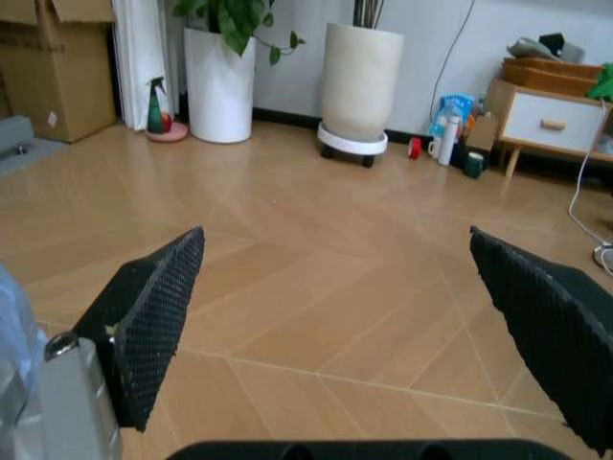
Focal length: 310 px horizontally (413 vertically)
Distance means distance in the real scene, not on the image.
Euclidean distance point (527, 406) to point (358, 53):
1.24 m
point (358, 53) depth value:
1.48 m
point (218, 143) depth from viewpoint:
1.71 m
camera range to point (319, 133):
1.73 m
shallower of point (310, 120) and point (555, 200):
point (555, 200)
